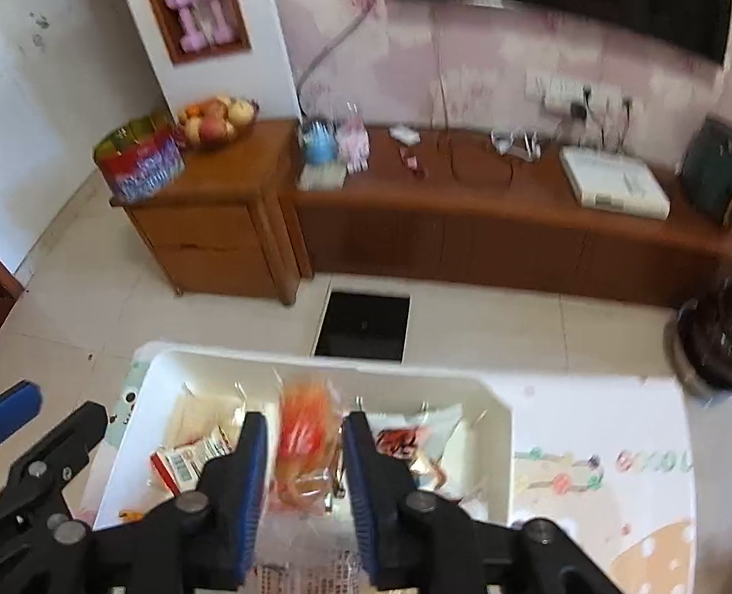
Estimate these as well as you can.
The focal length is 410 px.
Q: Out of point (50,156) and point (357,322), which one is the farther away?
A: Point (50,156).
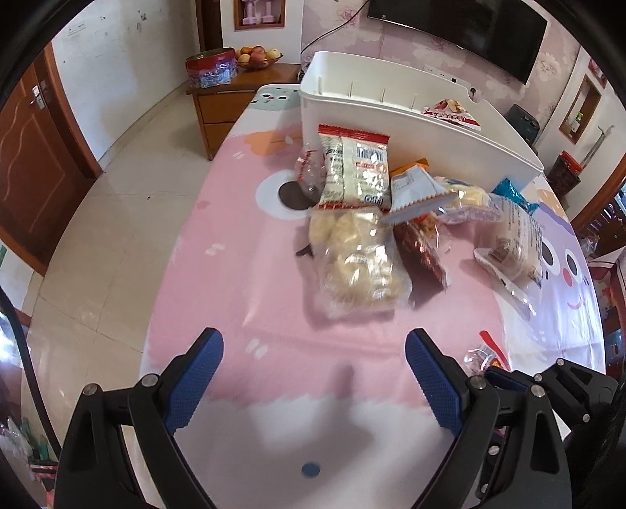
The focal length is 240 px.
Q: Out of point (119,225) and point (231,157), which one is the farther away?
A: Point (119,225).
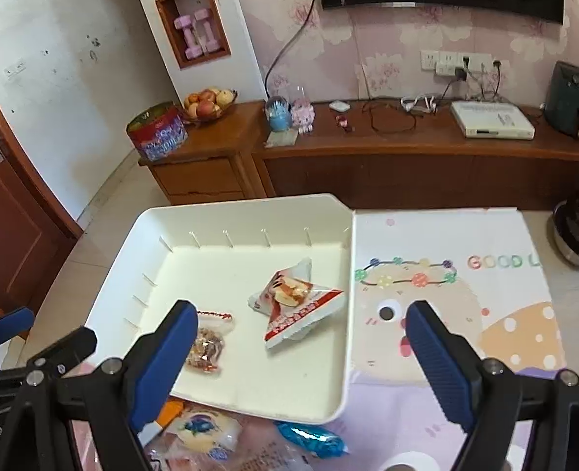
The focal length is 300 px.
Q: Out of point (145,32) and point (511,211), which one is the farther away?
A: Point (145,32).
